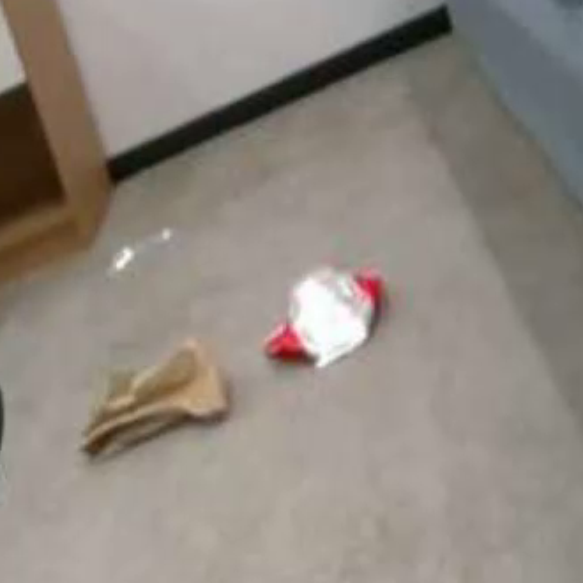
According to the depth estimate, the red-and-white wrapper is 41.5 inches from the camera.
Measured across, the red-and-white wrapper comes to 3.9 inches.
